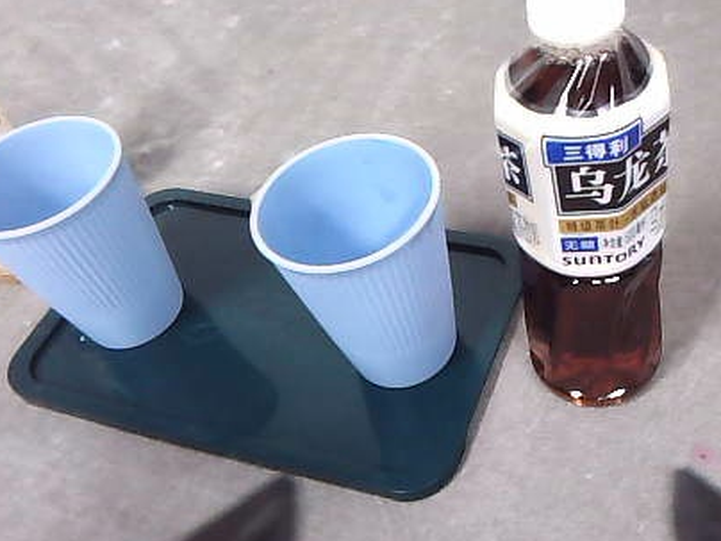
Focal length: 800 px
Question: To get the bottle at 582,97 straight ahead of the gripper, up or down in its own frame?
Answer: up

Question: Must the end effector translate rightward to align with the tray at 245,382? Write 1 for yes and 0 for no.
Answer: 0

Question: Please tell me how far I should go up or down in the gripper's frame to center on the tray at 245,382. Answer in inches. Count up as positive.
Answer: -4.7

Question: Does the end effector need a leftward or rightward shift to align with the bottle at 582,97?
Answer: right

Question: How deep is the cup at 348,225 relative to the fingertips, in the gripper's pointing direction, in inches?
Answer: 10.7

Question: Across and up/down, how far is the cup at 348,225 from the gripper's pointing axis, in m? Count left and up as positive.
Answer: [0.064, -0.033]

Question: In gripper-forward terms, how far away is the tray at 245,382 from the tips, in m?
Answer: 0.274

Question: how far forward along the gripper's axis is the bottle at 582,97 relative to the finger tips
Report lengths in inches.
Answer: 6.2

